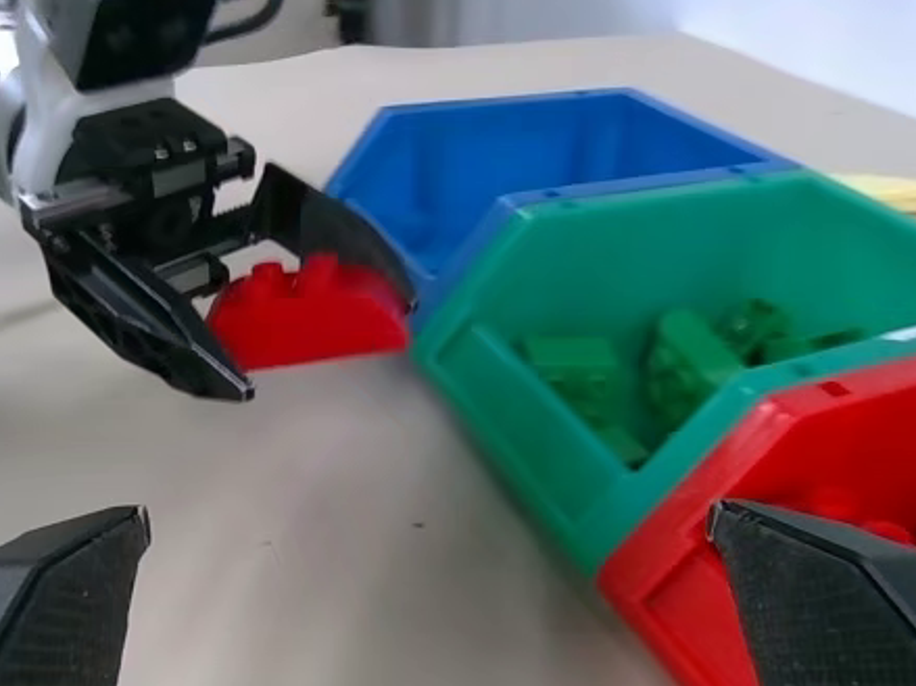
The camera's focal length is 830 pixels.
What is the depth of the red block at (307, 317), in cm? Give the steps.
Real size: about 2.9 cm
Endpoints: (301, 267), (313, 362)
Apparent size = sqrt((313 - 301)^2 + (362 - 267)^2) = 96 px
Distance = focal length * real size / apparent size = 830 * 2.9 / 96 = 25.1 cm
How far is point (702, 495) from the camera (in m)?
0.209
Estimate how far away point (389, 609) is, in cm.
25.8
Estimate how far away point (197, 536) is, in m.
0.281
